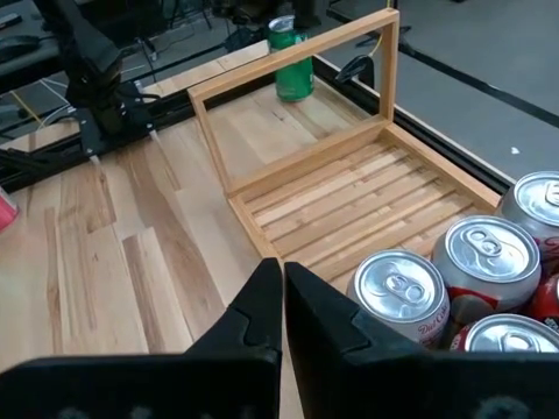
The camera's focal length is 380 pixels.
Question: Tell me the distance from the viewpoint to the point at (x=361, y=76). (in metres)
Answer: It's about 0.647 metres away.

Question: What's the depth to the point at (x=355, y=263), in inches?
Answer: The point at (x=355, y=263) sits about 16.0 inches away.

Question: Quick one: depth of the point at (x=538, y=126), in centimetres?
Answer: The point at (x=538, y=126) sits about 172.7 centimetres away.

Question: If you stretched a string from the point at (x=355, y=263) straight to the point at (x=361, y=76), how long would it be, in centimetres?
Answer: Best guess: 37.5 centimetres.

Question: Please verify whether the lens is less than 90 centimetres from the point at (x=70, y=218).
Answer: yes

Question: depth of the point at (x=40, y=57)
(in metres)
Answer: 0.841 metres or so.

